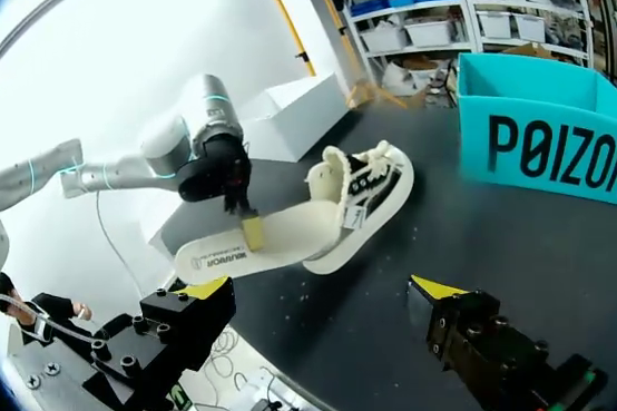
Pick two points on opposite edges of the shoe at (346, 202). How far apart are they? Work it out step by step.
True span ≈ 13.8 cm
Edge pixels: (312, 168), (376, 232)
Span in pixels = sqrt((376 - 312)^2 + (232 - 168)^2) = 91 px
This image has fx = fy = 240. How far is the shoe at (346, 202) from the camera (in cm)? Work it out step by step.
Depth = focal length * true span / span in pixels = 240 * 13.8 / 91 = 36.4 cm
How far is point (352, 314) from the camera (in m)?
0.27
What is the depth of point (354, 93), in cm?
226.8
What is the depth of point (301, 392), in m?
0.70
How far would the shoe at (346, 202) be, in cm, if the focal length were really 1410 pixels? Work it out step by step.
Depth = focal length * true span / span in pixels = 1410 * 13.8 / 91 = 213.8 cm
